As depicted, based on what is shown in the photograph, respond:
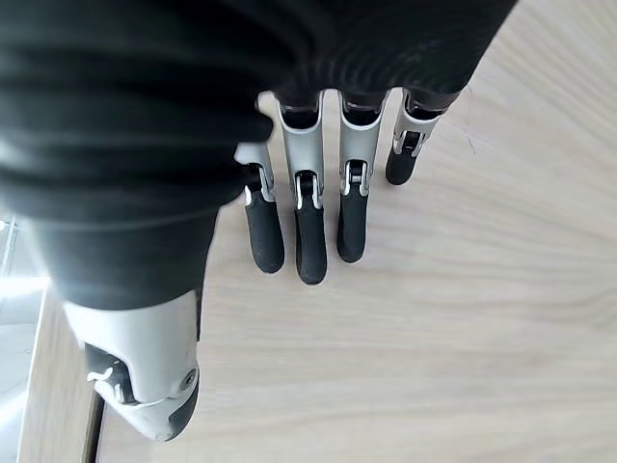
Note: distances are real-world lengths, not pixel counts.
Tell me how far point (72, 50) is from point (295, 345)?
14.6 cm

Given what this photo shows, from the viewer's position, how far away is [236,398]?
0.14 meters

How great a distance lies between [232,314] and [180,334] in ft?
0.26

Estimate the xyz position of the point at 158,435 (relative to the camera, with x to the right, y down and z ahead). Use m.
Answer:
(-0.038, 0.053, 0.083)

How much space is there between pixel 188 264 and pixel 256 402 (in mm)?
114

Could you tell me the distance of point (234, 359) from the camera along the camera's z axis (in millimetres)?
146

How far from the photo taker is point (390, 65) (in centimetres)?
6.3

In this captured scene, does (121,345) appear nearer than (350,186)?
Yes

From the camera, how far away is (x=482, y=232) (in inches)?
8.20

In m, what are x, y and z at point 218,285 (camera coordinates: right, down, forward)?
(-0.037, 0.019, 0.144)

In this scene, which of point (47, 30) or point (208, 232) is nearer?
point (47, 30)

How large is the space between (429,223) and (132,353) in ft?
0.59

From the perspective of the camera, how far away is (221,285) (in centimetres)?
14.4

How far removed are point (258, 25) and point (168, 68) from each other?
16mm

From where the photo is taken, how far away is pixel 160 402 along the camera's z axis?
7.5cm

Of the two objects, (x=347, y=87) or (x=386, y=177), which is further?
(x=386, y=177)

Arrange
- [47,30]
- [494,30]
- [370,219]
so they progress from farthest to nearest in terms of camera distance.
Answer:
[370,219] > [494,30] > [47,30]

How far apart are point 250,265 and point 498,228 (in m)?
0.18

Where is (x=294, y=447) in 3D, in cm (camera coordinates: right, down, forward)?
(0.0, 10.4, 15.5)

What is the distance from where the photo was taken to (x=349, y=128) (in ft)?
0.43

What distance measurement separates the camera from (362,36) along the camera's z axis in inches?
2.16

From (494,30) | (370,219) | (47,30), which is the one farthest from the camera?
(370,219)

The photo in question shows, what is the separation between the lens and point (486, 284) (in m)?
0.21
